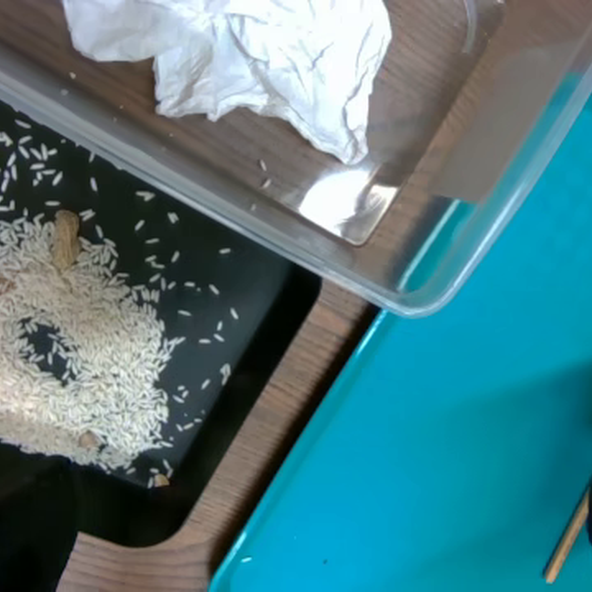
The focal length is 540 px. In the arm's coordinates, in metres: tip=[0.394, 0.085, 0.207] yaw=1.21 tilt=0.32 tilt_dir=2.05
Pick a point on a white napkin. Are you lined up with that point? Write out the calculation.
White napkin: at (272, 56)
Where the gripper would land: (252, 277)
Offset right in the picture ≈ 0.012 m
Offset up in the picture ≈ 0.113 m
Picture right, in the arm's axes = (cos(yaw), sin(yaw)) = (cos(1.21), sin(1.21)) = (0.353, 0.936)
Picture up, in the arm's axes = (-sin(yaw), cos(yaw)) = (-0.936, 0.353)
Move = offset right × picture right + offset up × picture up = 0.012 × (0.353, 0.936) + 0.113 × (-0.936, 0.353) = (-0.102, 0.051) m
Target = tip + move = (0.394, 0.085) + (-0.102, 0.051) = (0.292, 0.136) m
Distance to move = √((-0.102)² + 0.051²) = 0.114 m
Lined up (within 0.02 m)? 0.114 ≥ 0.02, so no
